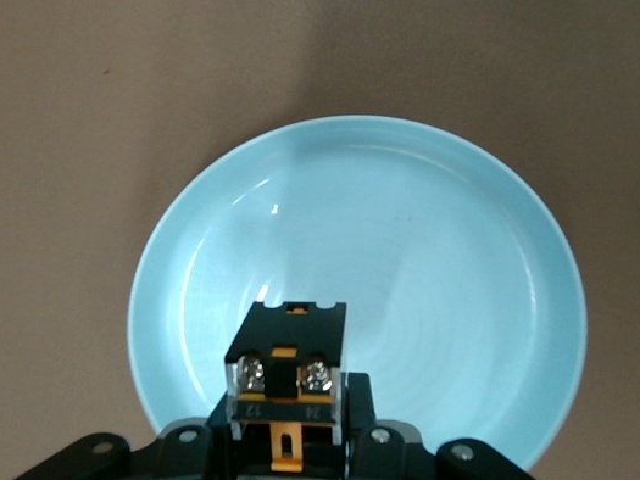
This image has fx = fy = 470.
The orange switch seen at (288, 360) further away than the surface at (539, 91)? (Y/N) N
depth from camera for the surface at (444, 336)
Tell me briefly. The camera is 20.4 cm from the surface at (444, 336).
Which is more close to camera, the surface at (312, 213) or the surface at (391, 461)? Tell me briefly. The surface at (391, 461) sits closer.
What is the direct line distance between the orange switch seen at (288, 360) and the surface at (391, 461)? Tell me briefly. They're about 3.3 cm apart.
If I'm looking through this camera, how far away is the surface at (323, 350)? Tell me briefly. I'd estimate 11.7 cm.
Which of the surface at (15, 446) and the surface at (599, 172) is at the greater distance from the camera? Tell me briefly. The surface at (15, 446), it's more distant.
